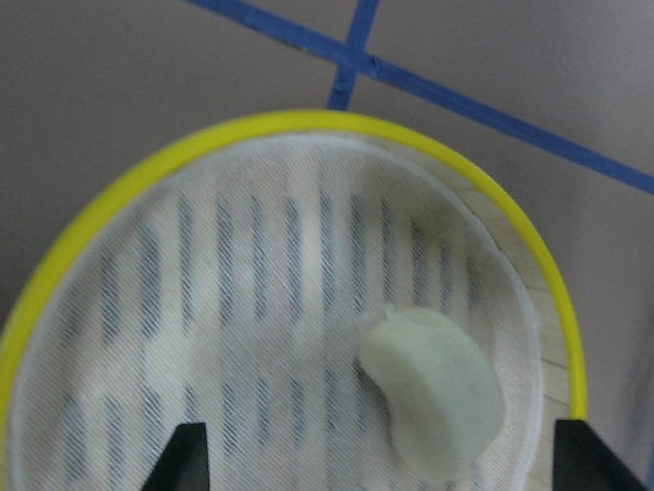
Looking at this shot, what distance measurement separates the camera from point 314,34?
254 mm

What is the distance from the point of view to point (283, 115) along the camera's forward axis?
213mm

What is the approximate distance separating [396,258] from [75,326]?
129 millimetres

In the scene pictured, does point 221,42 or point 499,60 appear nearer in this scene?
point 221,42

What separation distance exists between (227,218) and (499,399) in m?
0.133

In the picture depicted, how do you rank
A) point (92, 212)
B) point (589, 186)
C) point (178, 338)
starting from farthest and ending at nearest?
1. point (589, 186)
2. point (178, 338)
3. point (92, 212)

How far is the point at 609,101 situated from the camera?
1.013 feet

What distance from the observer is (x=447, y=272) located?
0.827ft

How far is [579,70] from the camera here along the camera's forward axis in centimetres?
30.1

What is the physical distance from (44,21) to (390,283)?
0.574ft

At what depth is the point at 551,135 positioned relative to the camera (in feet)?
0.976

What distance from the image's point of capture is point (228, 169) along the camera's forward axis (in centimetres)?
21.7

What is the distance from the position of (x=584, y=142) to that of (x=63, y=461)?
287 millimetres

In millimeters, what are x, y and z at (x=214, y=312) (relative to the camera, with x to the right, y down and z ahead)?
(-44, 26, 224)

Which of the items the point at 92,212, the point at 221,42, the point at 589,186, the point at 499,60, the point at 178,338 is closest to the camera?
the point at 92,212

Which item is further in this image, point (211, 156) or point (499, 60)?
point (499, 60)

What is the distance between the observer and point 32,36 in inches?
8.61

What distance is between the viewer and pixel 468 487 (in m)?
0.256

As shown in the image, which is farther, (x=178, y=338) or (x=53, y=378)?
(x=178, y=338)

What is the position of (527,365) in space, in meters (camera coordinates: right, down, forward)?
(0.089, 0.054, 0.253)

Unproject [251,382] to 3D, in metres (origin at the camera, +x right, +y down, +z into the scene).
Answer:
(-0.030, 0.055, 0.230)

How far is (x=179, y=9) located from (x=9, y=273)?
12.7cm

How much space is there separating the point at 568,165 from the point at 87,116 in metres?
0.238
